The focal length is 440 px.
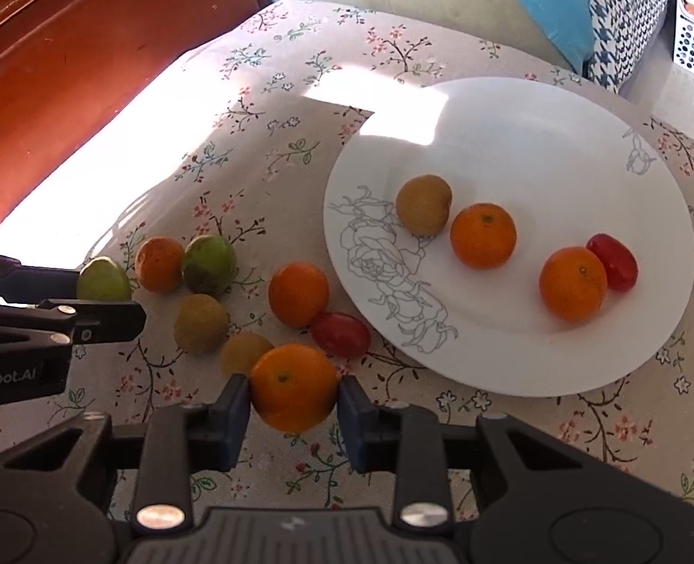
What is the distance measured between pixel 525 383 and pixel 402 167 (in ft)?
0.45

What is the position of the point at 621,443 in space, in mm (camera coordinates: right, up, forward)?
(124, -70, 162)

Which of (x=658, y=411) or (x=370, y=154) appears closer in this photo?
(x=658, y=411)

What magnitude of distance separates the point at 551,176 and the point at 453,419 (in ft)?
0.48

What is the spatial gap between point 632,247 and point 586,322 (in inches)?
2.20

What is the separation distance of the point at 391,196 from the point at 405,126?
0.05m

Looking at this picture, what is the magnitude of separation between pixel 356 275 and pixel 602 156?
0.17m

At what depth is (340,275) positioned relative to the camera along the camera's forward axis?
0.21m

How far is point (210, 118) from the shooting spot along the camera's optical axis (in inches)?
12.42

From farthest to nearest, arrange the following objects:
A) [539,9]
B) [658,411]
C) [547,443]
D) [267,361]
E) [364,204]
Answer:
[539,9]
[364,204]
[658,411]
[267,361]
[547,443]

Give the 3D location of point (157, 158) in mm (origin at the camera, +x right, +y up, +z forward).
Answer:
(-139, 93, 303)

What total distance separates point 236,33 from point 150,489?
0.43m

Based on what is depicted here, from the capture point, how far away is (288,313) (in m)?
0.20

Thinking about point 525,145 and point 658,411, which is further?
point 525,145

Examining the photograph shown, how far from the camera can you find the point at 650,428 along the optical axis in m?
0.16

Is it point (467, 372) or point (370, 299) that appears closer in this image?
point (467, 372)

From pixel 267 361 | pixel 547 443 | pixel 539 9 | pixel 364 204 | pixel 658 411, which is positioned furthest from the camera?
pixel 539 9

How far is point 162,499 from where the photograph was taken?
58 mm

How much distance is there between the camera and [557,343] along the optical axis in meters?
0.18

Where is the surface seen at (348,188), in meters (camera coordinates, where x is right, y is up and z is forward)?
(0.001, 0.050, 0.238)

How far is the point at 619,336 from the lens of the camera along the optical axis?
0.570 ft

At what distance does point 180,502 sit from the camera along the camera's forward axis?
5.8 centimetres

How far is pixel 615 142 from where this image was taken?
0.744 ft
